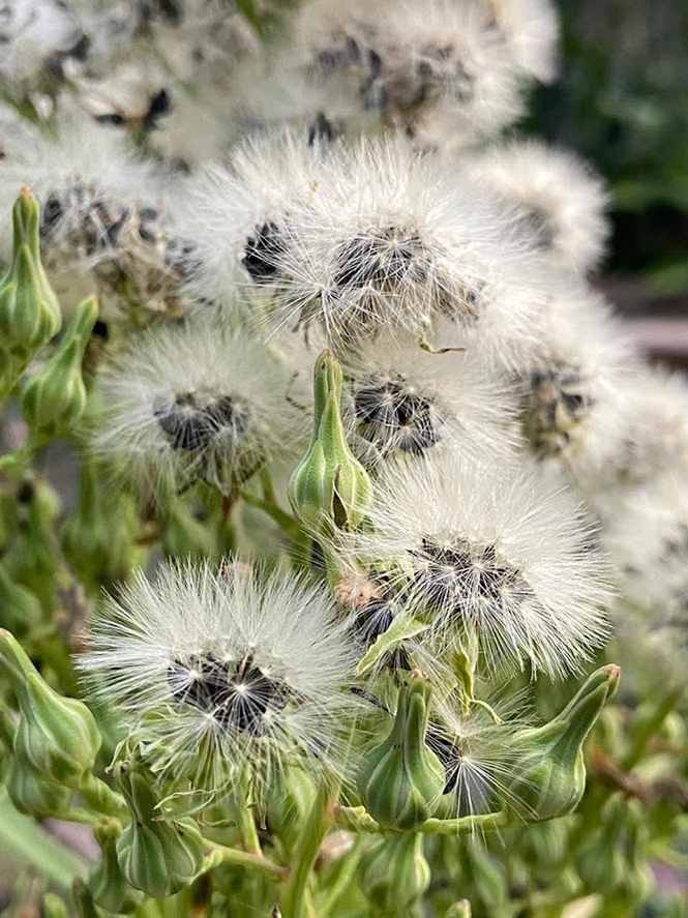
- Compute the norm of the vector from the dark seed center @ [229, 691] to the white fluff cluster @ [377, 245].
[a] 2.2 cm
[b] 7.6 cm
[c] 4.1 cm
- [c] 4.1 cm
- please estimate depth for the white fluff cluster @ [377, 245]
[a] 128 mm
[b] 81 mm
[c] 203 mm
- [a] 128 mm
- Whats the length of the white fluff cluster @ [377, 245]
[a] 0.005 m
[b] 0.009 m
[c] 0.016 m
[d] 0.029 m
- [d] 0.029 m
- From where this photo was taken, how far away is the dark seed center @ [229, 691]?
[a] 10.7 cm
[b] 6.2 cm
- [a] 10.7 cm
